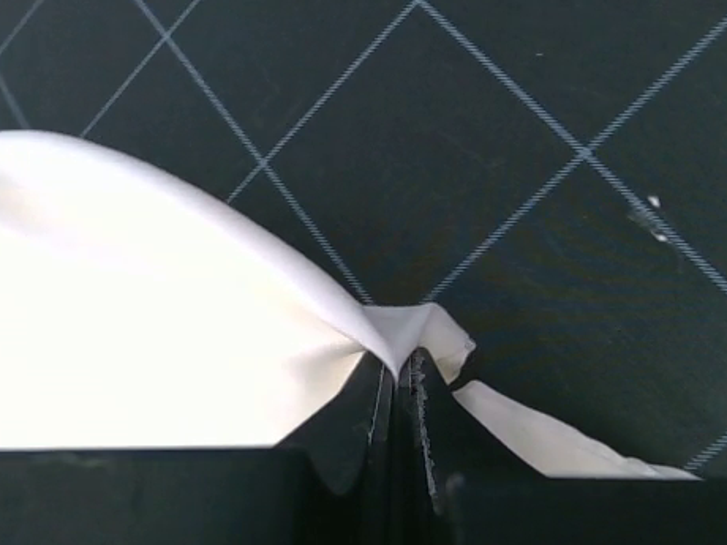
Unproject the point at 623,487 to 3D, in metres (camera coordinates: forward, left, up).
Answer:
(0.033, -0.014, -0.012)

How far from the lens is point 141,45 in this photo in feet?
1.164

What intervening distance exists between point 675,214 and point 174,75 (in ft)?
0.851

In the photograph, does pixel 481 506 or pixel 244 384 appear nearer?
pixel 481 506

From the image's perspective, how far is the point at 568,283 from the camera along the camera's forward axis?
0.225 metres

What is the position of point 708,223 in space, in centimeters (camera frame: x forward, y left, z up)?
(20.7, -12.0, 1.7)

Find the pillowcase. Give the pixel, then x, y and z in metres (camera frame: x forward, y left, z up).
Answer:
[106,310], at (0.225, 0.091, -0.014)

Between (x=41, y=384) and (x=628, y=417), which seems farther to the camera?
(x=41, y=384)

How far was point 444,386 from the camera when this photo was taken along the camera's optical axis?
0.124 meters

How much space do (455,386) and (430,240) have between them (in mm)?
60

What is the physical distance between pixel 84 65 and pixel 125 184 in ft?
0.654

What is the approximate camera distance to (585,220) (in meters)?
0.227

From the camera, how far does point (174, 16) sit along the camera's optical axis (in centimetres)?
34.7

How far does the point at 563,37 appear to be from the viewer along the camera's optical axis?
24.4 centimetres

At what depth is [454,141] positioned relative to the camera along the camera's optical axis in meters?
0.258

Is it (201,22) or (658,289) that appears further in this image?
(201,22)

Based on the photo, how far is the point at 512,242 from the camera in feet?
0.781

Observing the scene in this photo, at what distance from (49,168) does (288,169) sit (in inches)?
4.06
